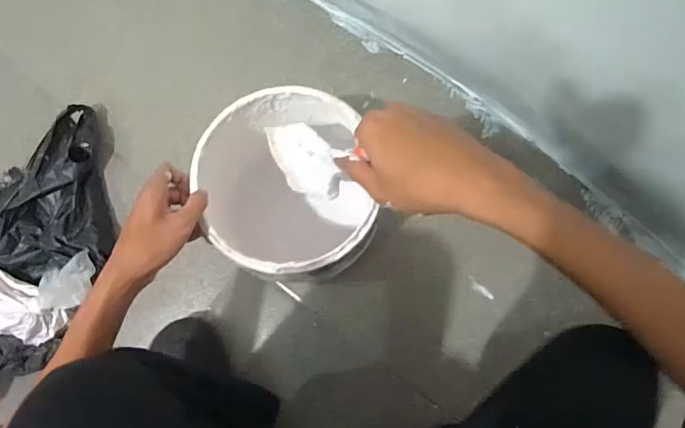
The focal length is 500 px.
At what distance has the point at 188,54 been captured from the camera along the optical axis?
696mm

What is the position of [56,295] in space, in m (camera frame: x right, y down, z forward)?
(-0.365, 0.113, 0.560)

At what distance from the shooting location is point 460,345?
626 millimetres

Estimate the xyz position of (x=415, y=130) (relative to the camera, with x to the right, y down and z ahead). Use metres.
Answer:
(0.048, -0.053, 0.315)

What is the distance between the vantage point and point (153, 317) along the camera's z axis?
2.080 feet

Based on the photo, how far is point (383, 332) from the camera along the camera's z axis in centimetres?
63.1

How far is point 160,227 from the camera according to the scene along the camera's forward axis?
40.9 cm

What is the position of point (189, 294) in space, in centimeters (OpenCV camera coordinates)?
(-20.5, 11.2, 64.7)

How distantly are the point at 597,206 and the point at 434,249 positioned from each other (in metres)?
0.253

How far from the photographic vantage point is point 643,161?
52.0cm

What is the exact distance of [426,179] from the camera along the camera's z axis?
30.4cm

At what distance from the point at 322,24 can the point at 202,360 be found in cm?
49.4

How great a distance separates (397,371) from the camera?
625mm

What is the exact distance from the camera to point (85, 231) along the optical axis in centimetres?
61.6

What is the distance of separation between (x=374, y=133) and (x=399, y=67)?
38.9 cm
